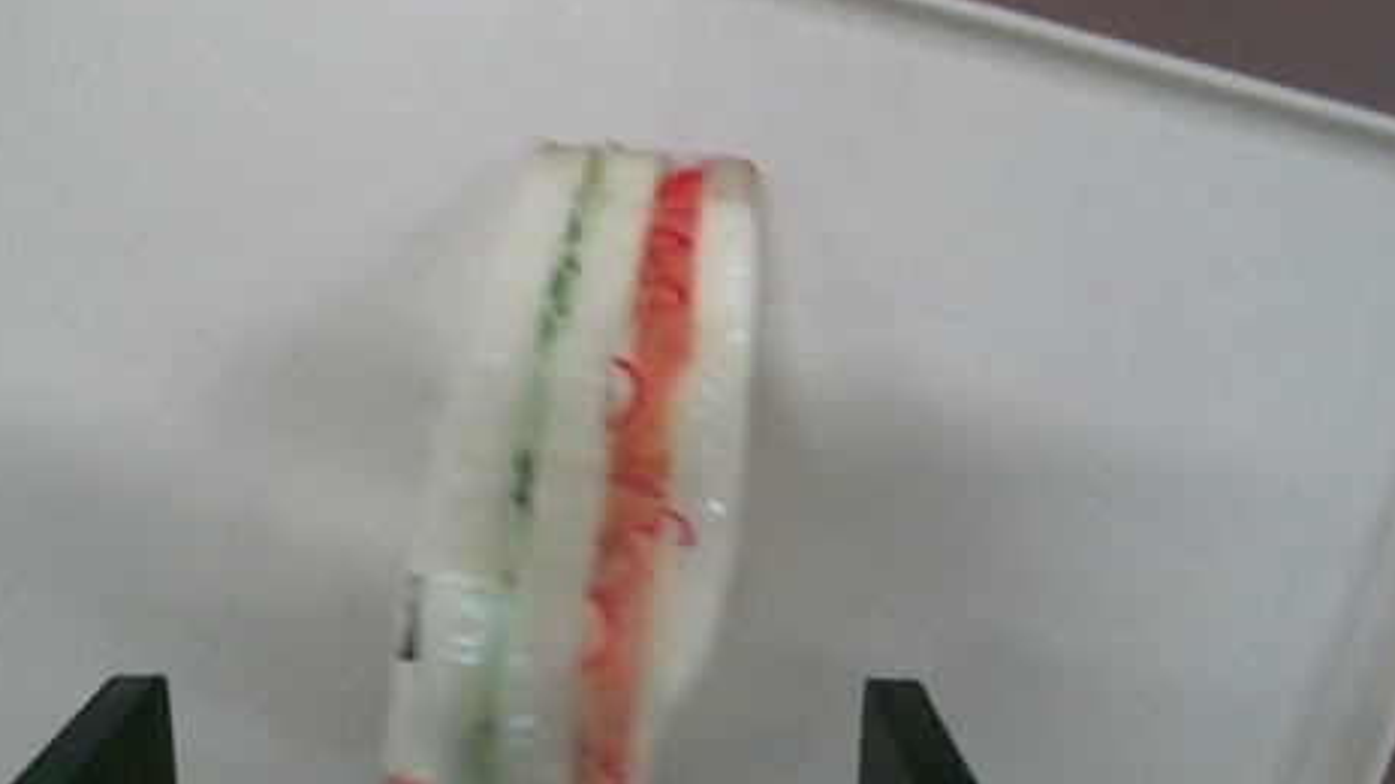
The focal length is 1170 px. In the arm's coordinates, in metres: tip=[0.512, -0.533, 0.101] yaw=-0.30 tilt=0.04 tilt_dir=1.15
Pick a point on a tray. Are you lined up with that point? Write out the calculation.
Tray: pixel (146, 91)
Going straight down, the gripper lands at: (542, 583)
Gap right in the picture ≈ -0.086 m
Gap up in the picture ≈ 0.091 m
Picture right, in the arm's axes = (cos(yaw), sin(yaw)) = (cos(-0.30), sin(-0.30)) = (0.955, -0.296)
Picture up, in the arm's axes = (-sin(yaw), cos(yaw)) = (0.296, 0.955)
Move = gap right × picture right + gap up × picture up = -0.086 × (0.955, -0.296) + 0.091 × (0.296, 0.955) = (-0.055, 0.112) m
New position = tip + move = (0.512, -0.533) + (-0.055, 0.112) = (0.457, -0.421) m
Length of the move = √((-0.055)² + 0.112²) = 0.125 m
Lined up (within 0.02 m)? 0.125 ≥ 0.02, so no
